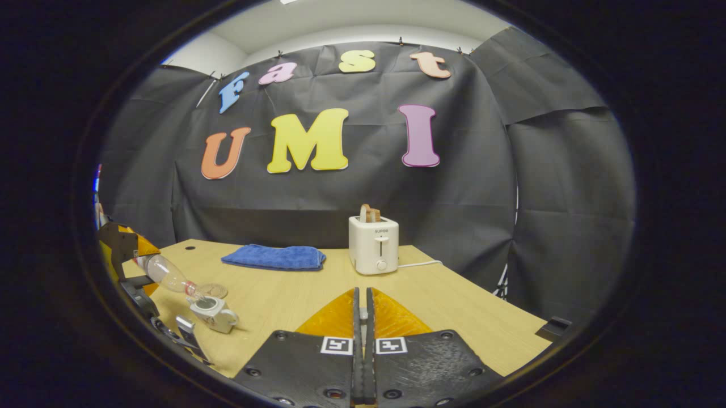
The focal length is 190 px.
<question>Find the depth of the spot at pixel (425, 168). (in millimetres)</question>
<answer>The depth is 675 mm.</answer>
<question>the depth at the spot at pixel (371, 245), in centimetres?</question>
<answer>51 cm from the camera.</answer>
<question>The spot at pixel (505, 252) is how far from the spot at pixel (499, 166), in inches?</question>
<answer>About 16 in.</answer>
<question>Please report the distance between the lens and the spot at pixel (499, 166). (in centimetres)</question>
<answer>56 cm.</answer>
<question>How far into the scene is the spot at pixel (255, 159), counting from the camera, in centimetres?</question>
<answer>I'd estimate 73 cm.</answer>
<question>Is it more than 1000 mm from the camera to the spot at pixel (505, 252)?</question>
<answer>No.</answer>
